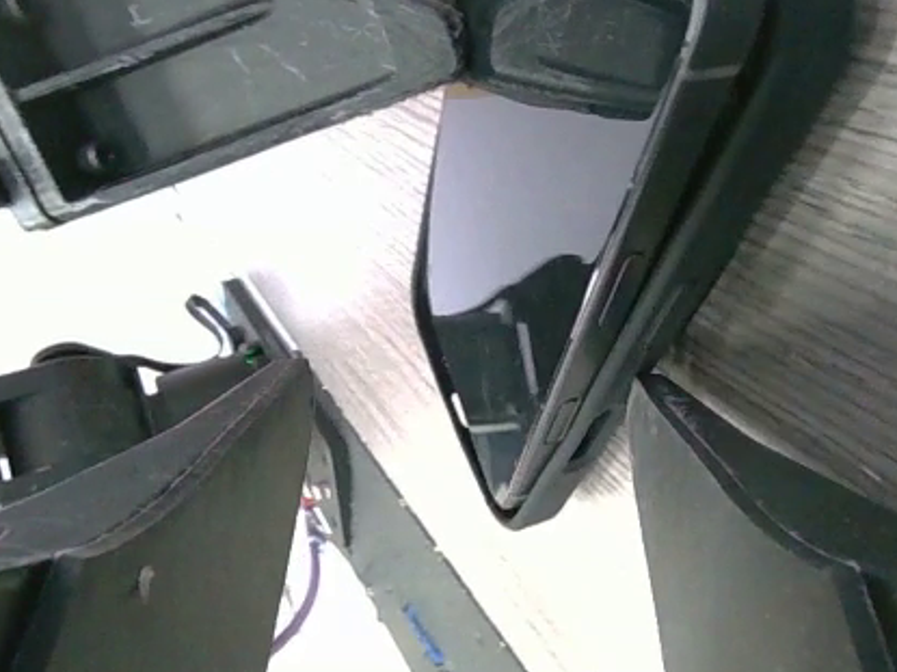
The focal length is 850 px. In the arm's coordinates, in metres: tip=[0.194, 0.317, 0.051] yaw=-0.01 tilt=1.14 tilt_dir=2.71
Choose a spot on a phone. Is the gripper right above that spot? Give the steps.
Phone: pixel (610, 150)
Where the gripper would land: (511, 377)
Error right in the picture ≈ 0.022 m
Error up in the picture ≈ 0.049 m
Picture right, in the arm's axes = (cos(yaw), sin(yaw)) = (cos(-0.01), sin(-0.01)) = (1.000, -0.010)
Picture up, in the arm's axes = (-sin(yaw), cos(yaw)) = (0.010, 1.000)
Move = error right × picture right + error up × picture up = 0.022 × (1.000, -0.010) + 0.049 × (0.010, 1.000) = (0.022, 0.049) m
Target = tip + move = (0.194, 0.317) + (0.022, 0.049) = (0.216, 0.366) m
Distance to move = √(0.022² + 0.049²) = 0.054 m
Lined up (within 0.02 m)? 0.054 ≥ 0.02, so no
